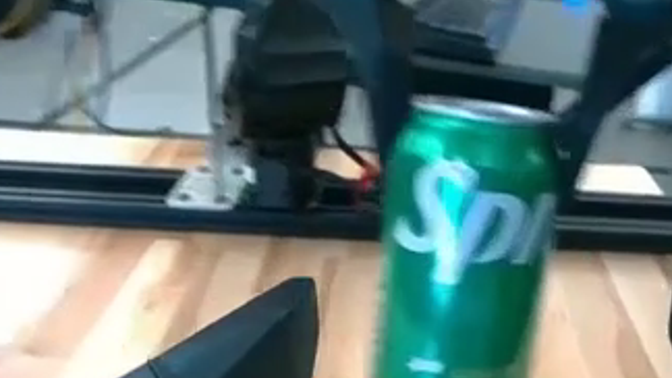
real distance the point at [127, 111] to the point at [7, 187]:
255.9cm
farther target (the point at [131, 50], the point at [127, 111]):
The point at [131, 50]
depth at the point at [7, 187]:
58.5cm
